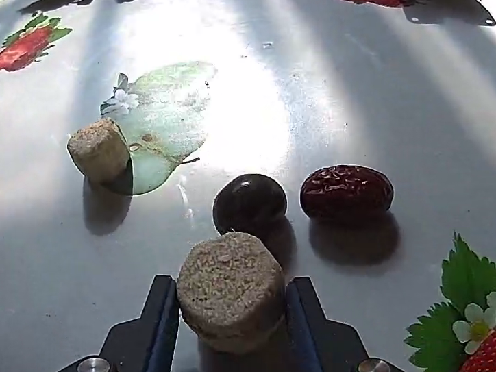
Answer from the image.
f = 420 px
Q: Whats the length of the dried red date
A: The length of the dried red date is about 3.2 centimeters.
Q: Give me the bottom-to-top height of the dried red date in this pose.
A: In this pose, the height of the dried red date is 1.8 centimeters.
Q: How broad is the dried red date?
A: The width across the dried red date works out to 2.0 centimeters.
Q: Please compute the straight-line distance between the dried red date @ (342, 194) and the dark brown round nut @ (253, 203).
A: The direct distance between the dried red date @ (342, 194) and the dark brown round nut @ (253, 203) works out to 3.1 centimeters.
